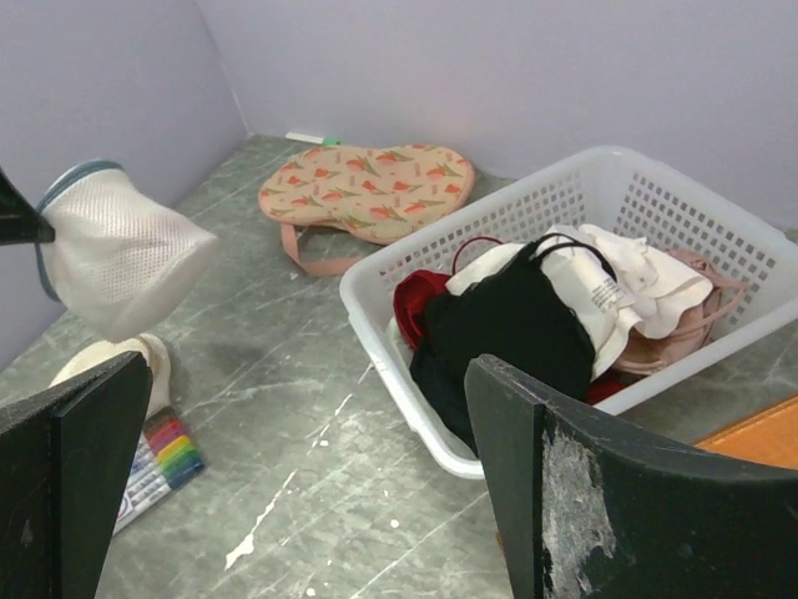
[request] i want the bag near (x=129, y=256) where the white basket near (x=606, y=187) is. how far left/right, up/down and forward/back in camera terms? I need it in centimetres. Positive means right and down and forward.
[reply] 49, -8, 9
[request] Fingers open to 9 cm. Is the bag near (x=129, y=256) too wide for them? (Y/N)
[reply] Y
